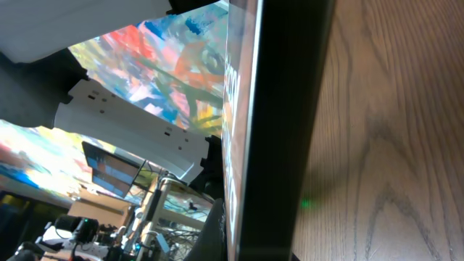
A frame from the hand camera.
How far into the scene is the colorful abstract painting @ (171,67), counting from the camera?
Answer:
103.2 centimeters
